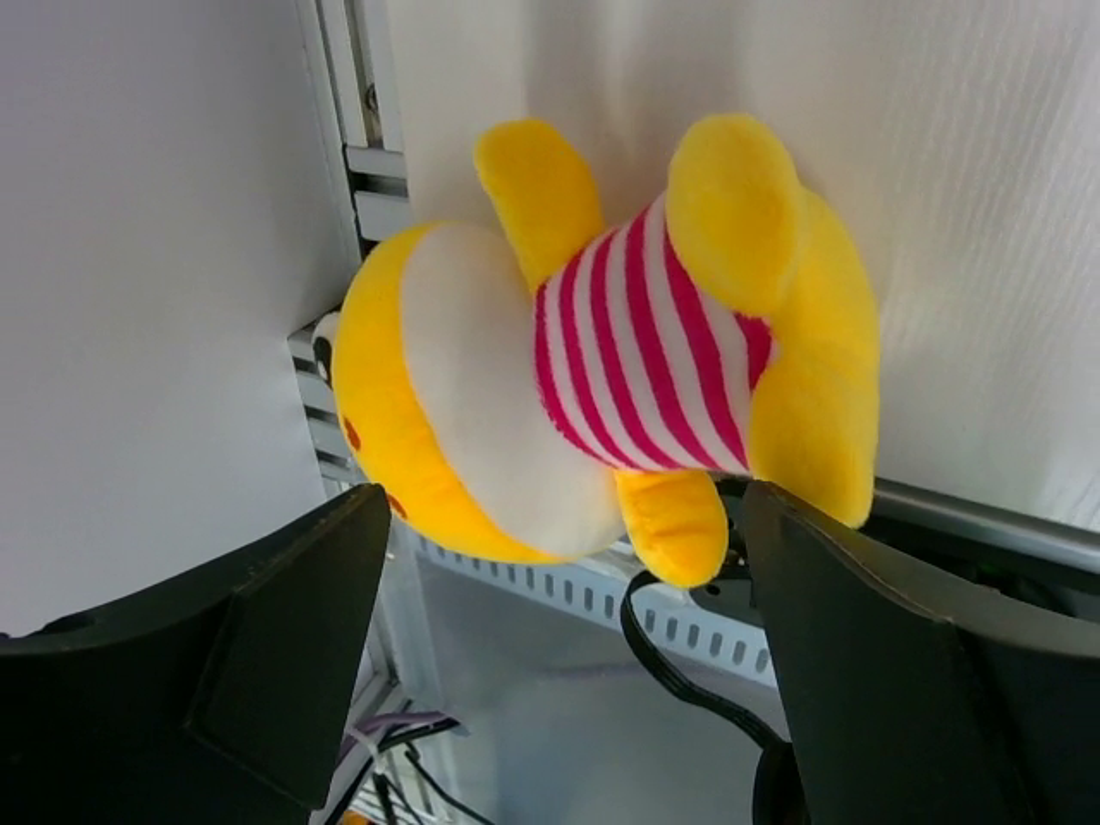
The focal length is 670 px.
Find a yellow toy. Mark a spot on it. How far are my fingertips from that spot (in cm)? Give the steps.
Where the fingertips would meet: pixel (563, 500), depth ~ 14.9 cm
Yellow toy: pixel (547, 385), depth ~ 18.9 cm
Ahead = object depth - fingertip depth = 18.9 - 14.9 = 4.0 cm
Right of the fingertips ~ -0.4 cm
Down from the fingertips ~ -2.7 cm
Distance = sqrt(ahead**2 + right**2 + down**2) = sqrt(4.0**2 + (-0.4)**2 + (-2.7)**2) = 4.8 cm
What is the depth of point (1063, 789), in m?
0.06
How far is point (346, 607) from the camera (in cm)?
12.2
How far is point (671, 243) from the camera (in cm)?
16.1
